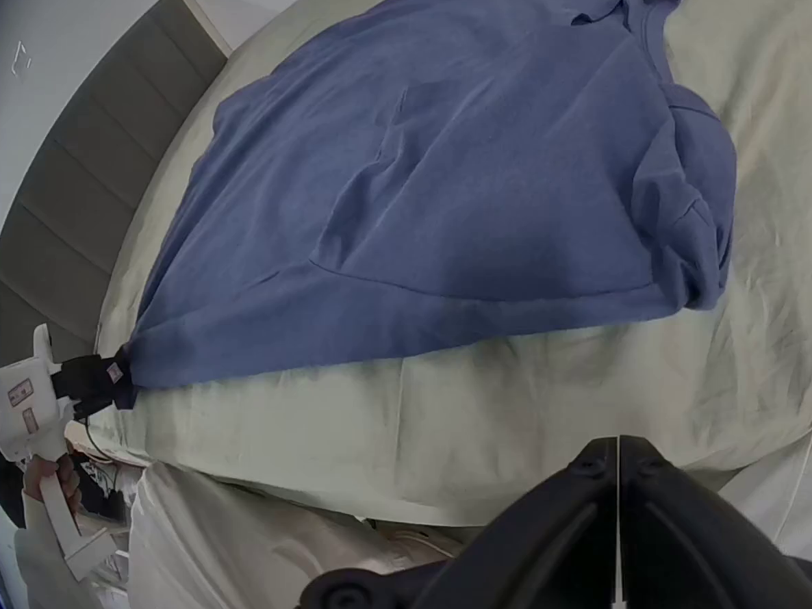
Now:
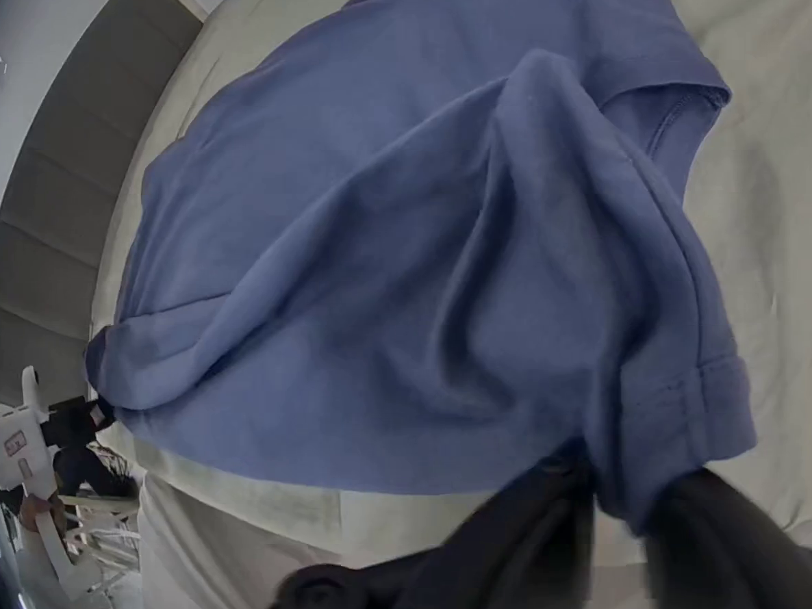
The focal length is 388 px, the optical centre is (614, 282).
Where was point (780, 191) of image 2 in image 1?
[773, 167]
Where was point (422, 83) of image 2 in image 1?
[491, 97]
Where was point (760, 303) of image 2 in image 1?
[767, 240]
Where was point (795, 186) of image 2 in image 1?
[784, 163]
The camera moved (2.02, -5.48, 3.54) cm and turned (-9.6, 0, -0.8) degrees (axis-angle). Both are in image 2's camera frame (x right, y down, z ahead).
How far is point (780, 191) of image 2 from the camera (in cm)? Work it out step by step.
Same point in image 1: (773, 167)
Lens distortion: too large to triangulate
Estimated depth ≈ 14.1 cm
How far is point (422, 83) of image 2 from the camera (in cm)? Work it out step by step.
Same point in image 1: (491, 97)
Lens distortion: too large to triangulate
Estimated depth ≈ 16.4 cm
